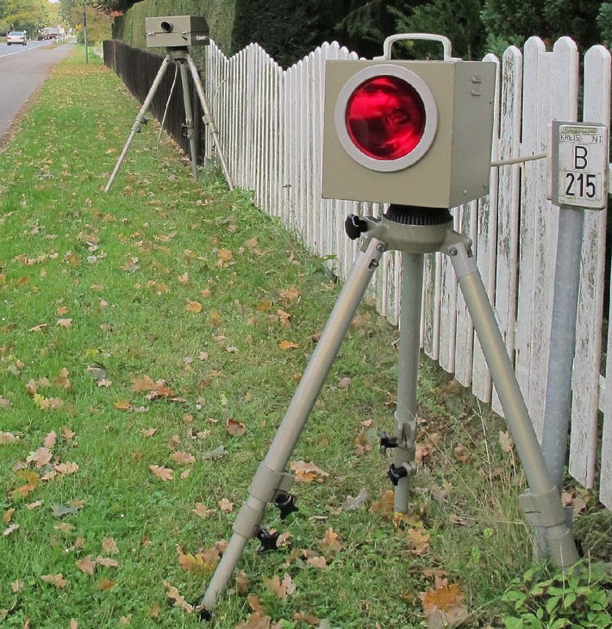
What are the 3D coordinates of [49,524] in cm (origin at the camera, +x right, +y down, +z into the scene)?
(-95, 77, 313)

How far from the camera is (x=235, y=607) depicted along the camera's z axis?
2.70 meters

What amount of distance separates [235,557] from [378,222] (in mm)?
1110

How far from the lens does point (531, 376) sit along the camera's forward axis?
137 inches

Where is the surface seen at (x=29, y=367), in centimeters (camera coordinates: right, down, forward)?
(-144, 28, 444)

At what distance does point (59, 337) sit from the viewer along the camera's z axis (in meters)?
4.85

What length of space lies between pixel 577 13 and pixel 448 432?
7.09 feet

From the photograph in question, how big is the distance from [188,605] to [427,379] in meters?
2.00

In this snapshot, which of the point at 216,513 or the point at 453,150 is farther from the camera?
the point at 216,513

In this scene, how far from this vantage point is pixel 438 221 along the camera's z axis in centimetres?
243

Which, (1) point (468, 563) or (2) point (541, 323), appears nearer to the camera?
(1) point (468, 563)

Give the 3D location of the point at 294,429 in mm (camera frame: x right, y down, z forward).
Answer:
(-34, 340, 2510)

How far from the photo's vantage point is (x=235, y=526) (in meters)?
2.60

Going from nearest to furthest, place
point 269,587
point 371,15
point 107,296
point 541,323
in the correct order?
point 269,587 → point 541,323 → point 107,296 → point 371,15

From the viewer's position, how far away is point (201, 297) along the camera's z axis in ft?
18.3

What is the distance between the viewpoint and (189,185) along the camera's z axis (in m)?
9.28

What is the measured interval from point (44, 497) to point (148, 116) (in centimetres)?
1399

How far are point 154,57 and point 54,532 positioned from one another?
12146 mm

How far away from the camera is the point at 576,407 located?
319 cm

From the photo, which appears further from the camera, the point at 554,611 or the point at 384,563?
the point at 384,563

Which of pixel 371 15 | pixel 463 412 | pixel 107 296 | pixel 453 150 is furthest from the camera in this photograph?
pixel 371 15

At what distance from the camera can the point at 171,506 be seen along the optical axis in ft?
10.8

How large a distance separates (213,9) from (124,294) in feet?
23.3
